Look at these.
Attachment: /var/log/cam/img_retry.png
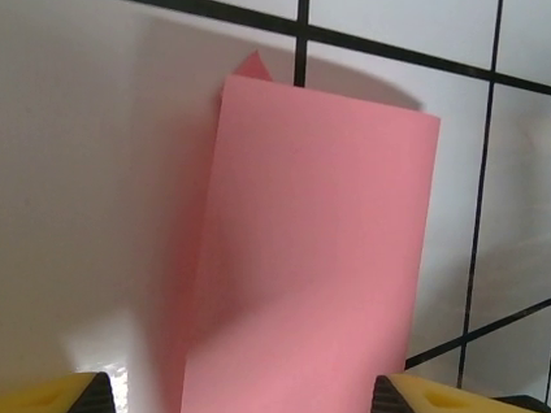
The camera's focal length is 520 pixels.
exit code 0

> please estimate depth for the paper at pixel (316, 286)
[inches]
5.3 in
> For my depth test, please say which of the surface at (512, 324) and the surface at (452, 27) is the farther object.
The surface at (512, 324)
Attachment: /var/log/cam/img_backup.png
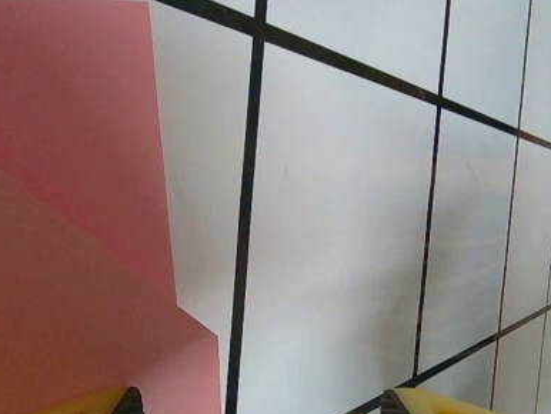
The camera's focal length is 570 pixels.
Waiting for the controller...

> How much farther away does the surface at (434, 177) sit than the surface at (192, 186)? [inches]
3.6 in
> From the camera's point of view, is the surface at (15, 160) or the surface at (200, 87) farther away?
The surface at (200, 87)
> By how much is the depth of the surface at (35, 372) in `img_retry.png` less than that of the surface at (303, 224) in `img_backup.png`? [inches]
2.0 in
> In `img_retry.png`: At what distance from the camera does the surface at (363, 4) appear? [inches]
5.5 in
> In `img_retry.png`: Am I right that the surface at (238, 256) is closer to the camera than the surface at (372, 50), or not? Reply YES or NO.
YES
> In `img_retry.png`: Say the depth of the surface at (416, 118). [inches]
6.1 in
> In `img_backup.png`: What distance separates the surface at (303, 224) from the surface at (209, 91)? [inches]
1.8 in
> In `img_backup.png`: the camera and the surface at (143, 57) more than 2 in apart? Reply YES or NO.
YES
